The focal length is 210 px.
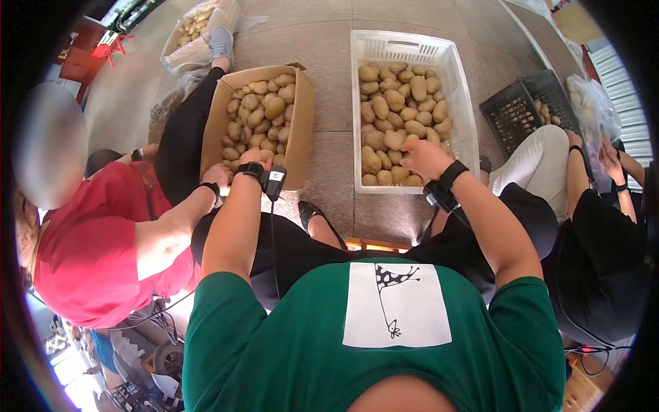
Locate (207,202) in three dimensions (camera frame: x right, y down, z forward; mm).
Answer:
(-324, -30, 458)

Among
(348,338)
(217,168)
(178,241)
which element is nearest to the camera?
(348,338)

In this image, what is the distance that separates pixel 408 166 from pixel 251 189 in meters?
0.312

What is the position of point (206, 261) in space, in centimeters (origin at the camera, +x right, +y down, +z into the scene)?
(-20.8, 7.6, 28.7)

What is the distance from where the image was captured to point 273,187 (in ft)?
1.329

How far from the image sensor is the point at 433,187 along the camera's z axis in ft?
1.177

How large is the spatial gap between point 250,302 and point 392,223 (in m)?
0.577

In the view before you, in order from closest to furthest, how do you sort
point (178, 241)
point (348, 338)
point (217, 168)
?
point (348, 338) → point (178, 241) → point (217, 168)

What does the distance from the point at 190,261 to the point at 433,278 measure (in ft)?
1.840

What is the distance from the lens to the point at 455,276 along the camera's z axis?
26.3 centimetres

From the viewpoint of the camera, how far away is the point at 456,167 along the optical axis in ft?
1.014

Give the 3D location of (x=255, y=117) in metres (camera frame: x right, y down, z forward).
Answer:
(-0.265, -0.316, 0.598)

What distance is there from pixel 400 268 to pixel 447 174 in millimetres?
178

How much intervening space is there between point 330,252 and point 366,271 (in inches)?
6.36

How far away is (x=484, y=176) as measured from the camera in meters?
0.681

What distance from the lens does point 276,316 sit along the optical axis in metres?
0.221

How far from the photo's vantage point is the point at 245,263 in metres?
0.318

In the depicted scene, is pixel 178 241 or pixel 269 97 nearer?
pixel 178 241

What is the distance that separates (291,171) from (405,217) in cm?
41.4

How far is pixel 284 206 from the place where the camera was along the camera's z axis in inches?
29.53

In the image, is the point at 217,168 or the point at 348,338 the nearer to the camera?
the point at 348,338

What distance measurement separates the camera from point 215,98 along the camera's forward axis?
0.544 metres
